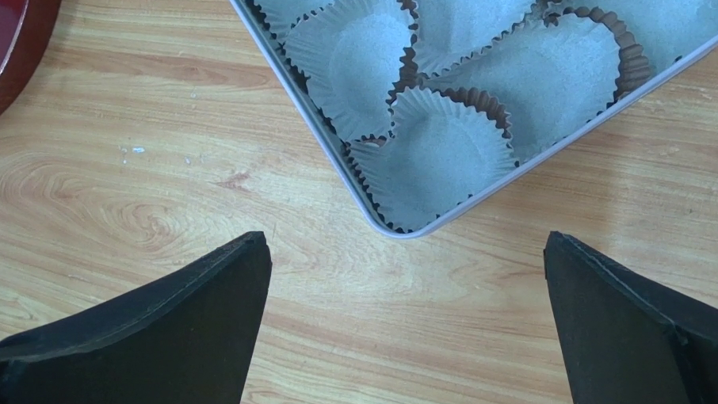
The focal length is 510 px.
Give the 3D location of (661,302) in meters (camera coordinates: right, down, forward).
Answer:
(0.053, 0.018, 0.085)

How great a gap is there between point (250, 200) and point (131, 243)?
0.311ft

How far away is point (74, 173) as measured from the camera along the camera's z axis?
14.27 inches

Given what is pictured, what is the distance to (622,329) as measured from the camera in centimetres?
8.7

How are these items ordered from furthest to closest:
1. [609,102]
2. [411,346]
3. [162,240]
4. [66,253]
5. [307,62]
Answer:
1. [66,253]
2. [162,240]
3. [411,346]
4. [307,62]
5. [609,102]

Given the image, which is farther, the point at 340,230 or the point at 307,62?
the point at 340,230

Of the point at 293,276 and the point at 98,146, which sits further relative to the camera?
the point at 98,146

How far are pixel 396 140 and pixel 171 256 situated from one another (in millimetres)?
176

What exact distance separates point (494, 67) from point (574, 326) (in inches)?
5.87

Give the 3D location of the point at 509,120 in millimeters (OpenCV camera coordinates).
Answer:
(70, -37, 229)

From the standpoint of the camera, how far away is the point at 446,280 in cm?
27.3

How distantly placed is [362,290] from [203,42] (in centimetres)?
17.8

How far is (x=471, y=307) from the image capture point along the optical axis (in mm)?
269

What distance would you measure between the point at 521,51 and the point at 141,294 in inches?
7.64

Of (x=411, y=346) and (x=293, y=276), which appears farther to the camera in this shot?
(x=293, y=276)

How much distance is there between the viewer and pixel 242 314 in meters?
0.130

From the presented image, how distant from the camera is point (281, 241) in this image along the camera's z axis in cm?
30.8

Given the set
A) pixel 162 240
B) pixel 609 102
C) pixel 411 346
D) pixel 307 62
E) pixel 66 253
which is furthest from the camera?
pixel 66 253

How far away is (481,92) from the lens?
230 mm

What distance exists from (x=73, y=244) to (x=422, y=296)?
0.246m

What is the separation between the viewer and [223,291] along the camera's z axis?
0.118 metres

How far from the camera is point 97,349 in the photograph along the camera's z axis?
75mm

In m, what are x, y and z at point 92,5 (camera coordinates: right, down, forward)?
(-0.173, -0.129, 0.346)
